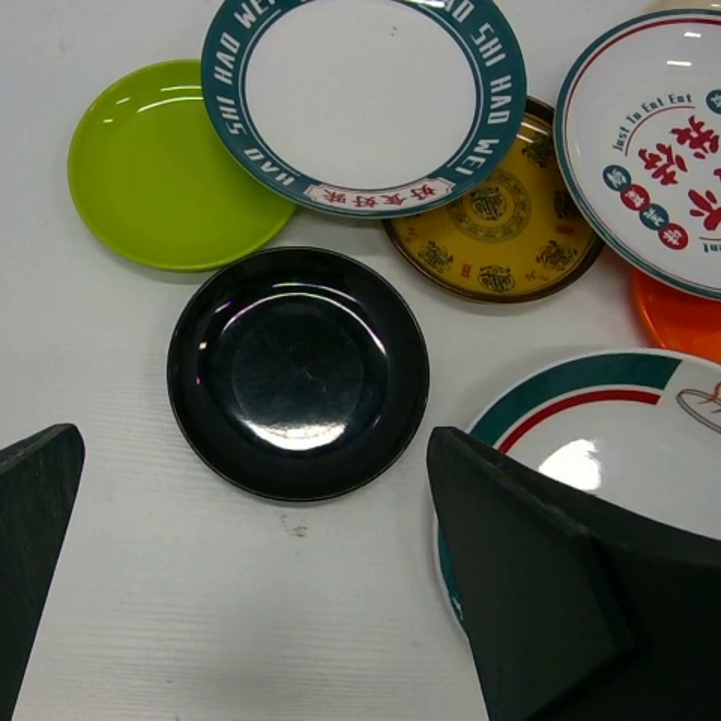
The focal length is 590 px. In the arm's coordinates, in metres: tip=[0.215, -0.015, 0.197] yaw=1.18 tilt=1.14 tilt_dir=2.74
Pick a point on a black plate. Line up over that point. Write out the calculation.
Black plate: pixel (301, 361)
Spot straight below the gripper: (261, 485)
Error right in the image ≈ 0.023 m
Error up in the image ≈ 0.072 m
Image right, in the arm's axes = (cos(yaw), sin(yaw)) = (cos(1.18), sin(1.18)) = (0.381, 0.925)
Image up, in the arm's axes = (-sin(yaw), cos(yaw)) = (-0.925, 0.381)
Move = error right · image right + error up · image up = 0.023 · (0.381, 0.925) + 0.072 · (-0.925, 0.381) = (-0.058, 0.049) m
Goal = tip + move = (0.215, -0.015) + (-0.058, 0.049) = (0.157, 0.034) m
Distance to move = √((-0.058)² + 0.049²) = 0.076 m
Already lined up (within 0.02 m)? 0.076 ≥ 0.02, so no
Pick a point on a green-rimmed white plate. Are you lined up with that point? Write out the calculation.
Green-rimmed white plate: pixel (370, 108)
Spot straight below the gripper: (261, 485)
Error right in the image ≈ 0.066 m
Error up in the image ≈ 0.233 m
Image right, in the arm's axes = (cos(yaw), sin(yaw)) = (cos(1.18), sin(1.18)) = (0.381, 0.925)
Image up, in the arm's axes = (-sin(yaw), cos(yaw)) = (-0.925, 0.381)
Move = error right · image right + error up · image up = 0.066 · (0.381, 0.925) + 0.233 · (-0.925, 0.381) = (-0.190, 0.150) m
Goal = tip + move = (0.215, -0.015) + (-0.190, 0.150) = (0.025, 0.135) m
Distance to move = √((-0.190)² + 0.150²) = 0.242 m
Lined up (within 0.02 m)? 0.242 ≥ 0.02, so no
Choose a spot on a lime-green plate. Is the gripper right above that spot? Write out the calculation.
Lime-green plate: pixel (159, 191)
Spot straight below the gripper: (261, 485)
Error right in the image ≈ -0.068 m
Error up in the image ≈ 0.185 m
Image right, in the arm's axes = (cos(yaw), sin(yaw)) = (cos(1.18), sin(1.18)) = (0.381, 0.925)
Image up, in the arm's axes = (-sin(yaw), cos(yaw)) = (-0.925, 0.381)
Move = error right · image right + error up · image up = -0.068 · (0.381, 0.925) + 0.185 · (-0.925, 0.381) = (-0.197, 0.008) m
Goal = tip + move = (0.215, -0.015) + (-0.197, 0.008) = (0.018, -0.007) m
Distance to move = √((-0.197)² + 0.008²) = 0.197 m
Lined up (within 0.02 m)? 0.197 ≥ 0.02, so no
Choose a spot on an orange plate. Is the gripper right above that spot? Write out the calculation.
Orange plate: pixel (718, 331)
Spot straight below the gripper: (261, 485)
Error right in the image ≈ 0.278 m
Error up in the image ≈ 0.094 m
Image right, in the arm's axes = (cos(yaw), sin(yaw)) = (cos(1.18), sin(1.18)) = (0.381, 0.925)
Image up, in the arm's axes = (-sin(yaw), cos(yaw)) = (-0.925, 0.381)
Move = error right · image right + error up · image up = 0.278 · (0.381, 0.925) + 0.094 · (-0.925, 0.381) = (0.019, 0.293) m
Goal = tip + move = (0.215, -0.015) + (0.019, 0.293) = (0.234, 0.278) m
Distance to move = √(0.019² + 0.293²) = 0.294 m
Lined up (within 0.02 m)? 0.294 ≥ 0.02, so no
